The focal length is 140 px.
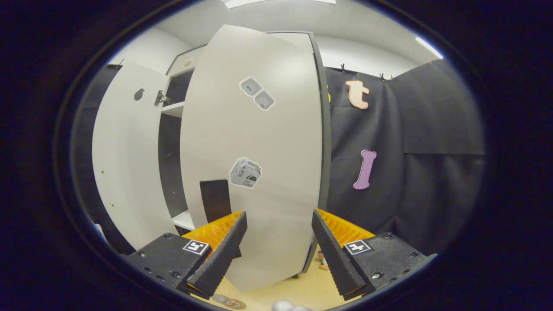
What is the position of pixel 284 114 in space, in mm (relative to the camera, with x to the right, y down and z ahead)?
(17, -103, 274)

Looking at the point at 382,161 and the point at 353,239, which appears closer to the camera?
the point at 353,239

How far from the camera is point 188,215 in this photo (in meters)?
0.424

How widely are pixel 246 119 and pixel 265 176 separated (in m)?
0.139

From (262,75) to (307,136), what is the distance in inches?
7.45

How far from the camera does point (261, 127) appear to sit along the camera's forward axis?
27.2 cm

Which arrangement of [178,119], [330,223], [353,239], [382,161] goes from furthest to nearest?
[382,161] → [178,119] → [330,223] → [353,239]

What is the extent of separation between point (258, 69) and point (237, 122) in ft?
0.510

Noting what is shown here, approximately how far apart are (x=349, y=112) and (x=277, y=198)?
84.9 centimetres

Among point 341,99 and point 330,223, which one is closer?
point 330,223

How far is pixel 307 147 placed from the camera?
11.17 inches

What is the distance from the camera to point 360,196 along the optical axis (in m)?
0.815

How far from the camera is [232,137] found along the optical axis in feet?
0.877

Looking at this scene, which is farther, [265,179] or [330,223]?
[265,179]

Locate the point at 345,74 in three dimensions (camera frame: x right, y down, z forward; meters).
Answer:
(0.537, -0.743, 0.781)

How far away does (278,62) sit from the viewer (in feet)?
0.851

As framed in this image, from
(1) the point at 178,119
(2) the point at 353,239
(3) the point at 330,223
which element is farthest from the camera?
(1) the point at 178,119

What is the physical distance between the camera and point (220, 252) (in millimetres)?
68

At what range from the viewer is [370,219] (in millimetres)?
800

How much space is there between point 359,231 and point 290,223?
0.787 feet

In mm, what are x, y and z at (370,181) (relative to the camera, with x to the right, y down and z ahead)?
(658, 186, 798)

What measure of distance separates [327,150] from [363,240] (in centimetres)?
24.5

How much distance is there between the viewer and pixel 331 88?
0.813 m
